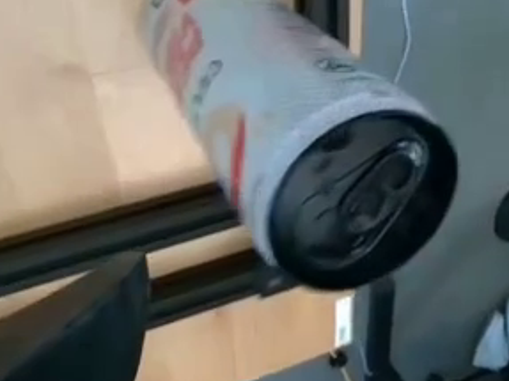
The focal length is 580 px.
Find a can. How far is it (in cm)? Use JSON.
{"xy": [332, 158], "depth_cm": 14.3}
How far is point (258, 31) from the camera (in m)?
0.178
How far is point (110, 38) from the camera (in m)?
0.255
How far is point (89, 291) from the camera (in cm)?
8.7
